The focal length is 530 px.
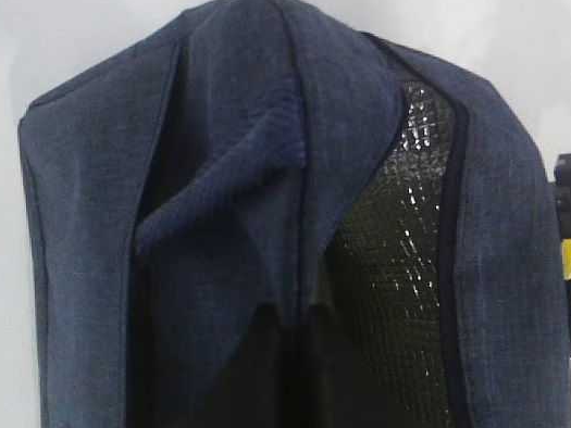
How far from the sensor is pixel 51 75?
0.323 meters

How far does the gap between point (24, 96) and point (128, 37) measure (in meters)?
0.073

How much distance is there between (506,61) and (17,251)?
15.53 inches

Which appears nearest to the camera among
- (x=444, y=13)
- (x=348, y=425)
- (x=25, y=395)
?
(x=348, y=425)

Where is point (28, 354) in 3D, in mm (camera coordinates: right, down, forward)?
(-143, 78, 302)

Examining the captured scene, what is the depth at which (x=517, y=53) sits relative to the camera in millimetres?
453

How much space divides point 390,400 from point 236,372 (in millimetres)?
25

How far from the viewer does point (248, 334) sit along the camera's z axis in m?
0.102

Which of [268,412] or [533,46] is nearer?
[268,412]

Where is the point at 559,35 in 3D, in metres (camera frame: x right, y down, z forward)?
(0.241, -0.157, 0.472)

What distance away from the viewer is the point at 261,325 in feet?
0.344

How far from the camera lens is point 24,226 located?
0.308 metres

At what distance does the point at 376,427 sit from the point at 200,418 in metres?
0.024

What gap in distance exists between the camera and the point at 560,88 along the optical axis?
0.465 metres

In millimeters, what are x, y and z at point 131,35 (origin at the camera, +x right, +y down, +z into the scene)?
(-99, -115, 342)

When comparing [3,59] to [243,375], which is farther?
[3,59]

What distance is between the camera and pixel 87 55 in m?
0.331

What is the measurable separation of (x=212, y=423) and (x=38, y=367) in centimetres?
26.3

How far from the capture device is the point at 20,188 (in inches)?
12.19

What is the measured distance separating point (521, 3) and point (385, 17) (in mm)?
138

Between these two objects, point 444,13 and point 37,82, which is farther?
point 444,13

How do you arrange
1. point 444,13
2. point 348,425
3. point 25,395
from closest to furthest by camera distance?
1. point 348,425
2. point 25,395
3. point 444,13

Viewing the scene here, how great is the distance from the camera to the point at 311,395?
90 mm
